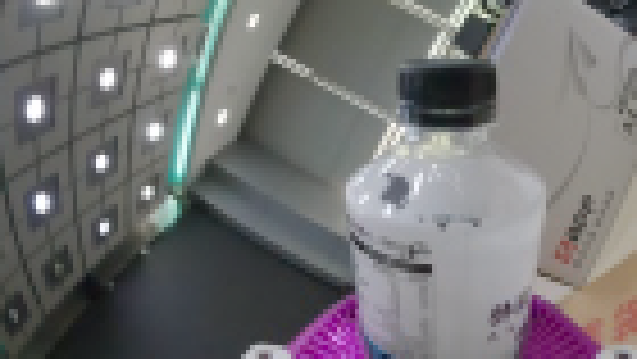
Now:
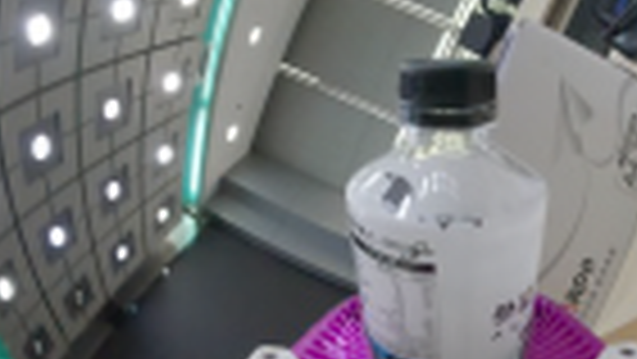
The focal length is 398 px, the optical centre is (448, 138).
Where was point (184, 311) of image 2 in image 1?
[162, 291]
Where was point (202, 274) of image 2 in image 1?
[183, 256]
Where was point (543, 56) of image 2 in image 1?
[553, 8]
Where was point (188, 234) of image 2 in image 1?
[171, 215]
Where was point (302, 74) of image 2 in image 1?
[296, 65]
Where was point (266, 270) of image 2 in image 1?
[246, 256]
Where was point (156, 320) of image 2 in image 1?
[134, 298]
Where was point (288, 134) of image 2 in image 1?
[278, 122]
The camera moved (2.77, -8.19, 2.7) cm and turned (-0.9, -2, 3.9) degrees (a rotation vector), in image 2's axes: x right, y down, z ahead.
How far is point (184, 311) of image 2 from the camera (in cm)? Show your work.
Same point in image 1: (162, 291)
Lens distortion: too large to triangulate
Depth: about 308.3 cm
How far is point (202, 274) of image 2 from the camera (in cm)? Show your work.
Same point in image 1: (183, 256)
Lens distortion: too large to triangulate
Depth: about 356.7 cm
